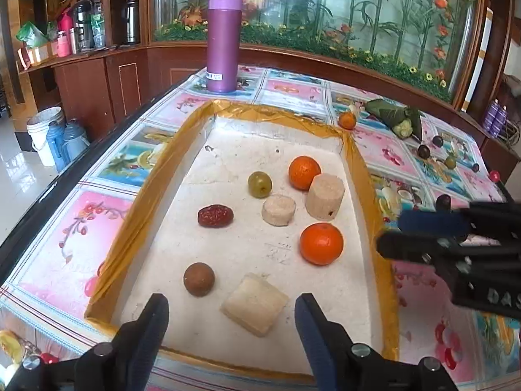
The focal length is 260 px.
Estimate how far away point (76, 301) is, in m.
0.165
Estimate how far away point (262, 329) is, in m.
0.143
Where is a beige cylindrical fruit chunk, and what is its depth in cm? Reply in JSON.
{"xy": [327, 190], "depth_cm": 22.1}
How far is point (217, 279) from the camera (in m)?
0.186
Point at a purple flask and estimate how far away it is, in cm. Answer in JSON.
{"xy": [226, 61], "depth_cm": 41.3}
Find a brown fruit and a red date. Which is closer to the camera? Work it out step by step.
Brown fruit: pixel (198, 278), depth ≈ 16.5 cm
Red date: pixel (214, 215), depth ≈ 21.0 cm
Depths: 16.5 < 21.0
Closer to the camera: brown fruit
